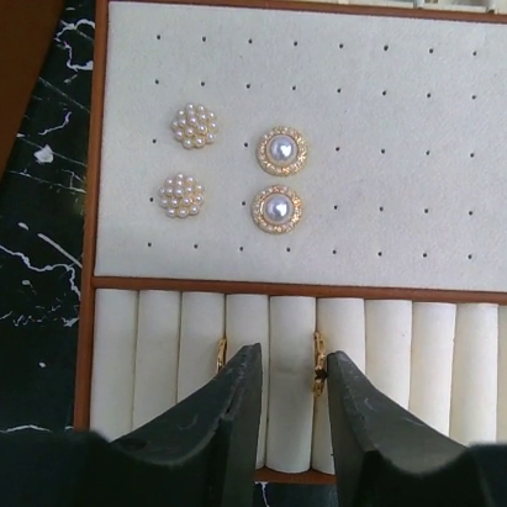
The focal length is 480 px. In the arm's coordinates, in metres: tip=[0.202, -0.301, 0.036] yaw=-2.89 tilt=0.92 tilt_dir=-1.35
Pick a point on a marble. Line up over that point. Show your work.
Marble: pixel (3, 373)
Going straight down, the gripper lands at: (296, 362)
Offset right in the picture ≈ -0.105 m
Offset up in the picture ≈ -0.006 m
Picture right, in the arm's axes = (cos(yaw), sin(yaw)) = (cos(-2.89), sin(-2.89)) = (-0.969, -0.249)
Picture up, in the arm's axes = (-sin(yaw), cos(yaw)) = (0.249, -0.969)
Move = offset right * picture right + offset up * picture up = -0.105 * (-0.969, -0.249) + (-0.006) * (0.249, -0.969) = (0.100, 0.032) m
Target = tip + move = (0.202, -0.301) + (0.100, 0.032) = (0.302, -0.269) m
Distance to move = sqrt(0.100^2 + 0.032^2) = 0.105 m
Lined up to begin with (within 0.02 m)? 0.105 >= 0.02, so no
